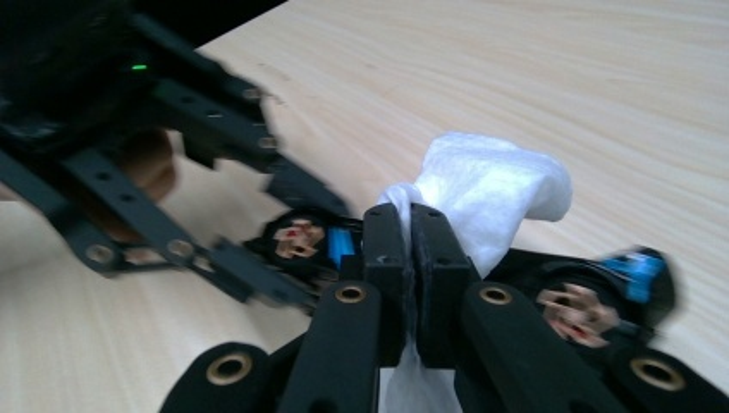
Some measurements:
Pixel [645, 203] vs pixel [98, 124]: how much deeper into the scene is the first (mm)? Return JSON.

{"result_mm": 62}

Is pixel [508, 243] or pixel [71, 363] the nearer one? Return JSON.

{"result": "pixel [508, 243]"}

If you measured from the camera, would pixel [107, 217] or pixel [468, 114] be closer? Return JSON.

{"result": "pixel [107, 217]"}

I'd like to know the distance between pixel [508, 243] and pixel [468, 114]. Answer in mm. Return JSON.

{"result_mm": 179}

How far is pixel [107, 217] located from pixel [71, 363] (mm)? Return JSON.

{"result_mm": 131}

